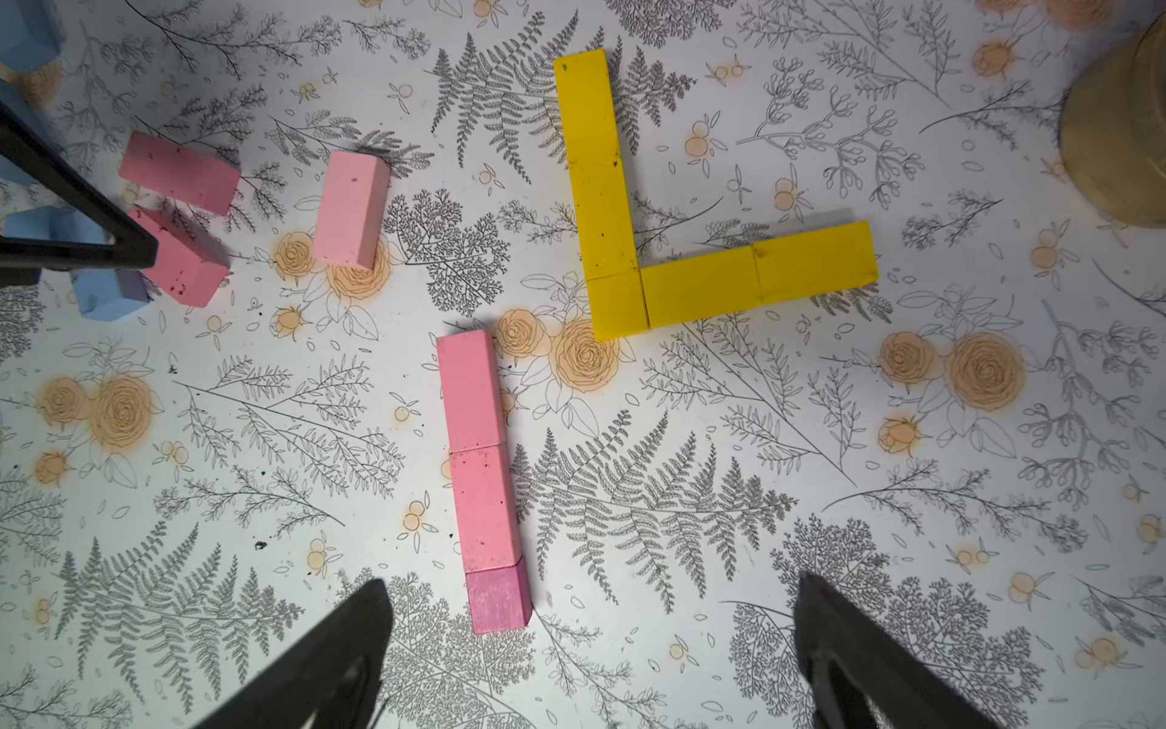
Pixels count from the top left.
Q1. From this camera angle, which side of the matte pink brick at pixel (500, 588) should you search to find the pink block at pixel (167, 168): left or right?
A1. left

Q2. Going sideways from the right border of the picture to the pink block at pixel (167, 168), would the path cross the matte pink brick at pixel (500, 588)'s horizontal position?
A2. yes

